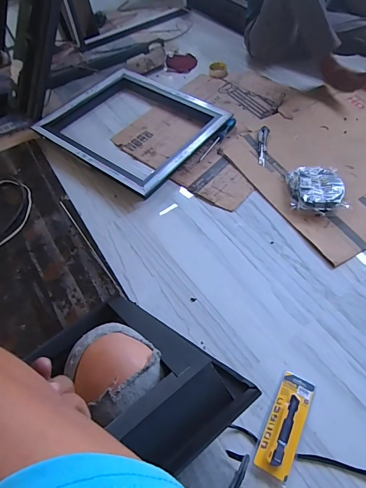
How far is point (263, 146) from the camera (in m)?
1.21
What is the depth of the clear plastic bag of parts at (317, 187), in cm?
108.2
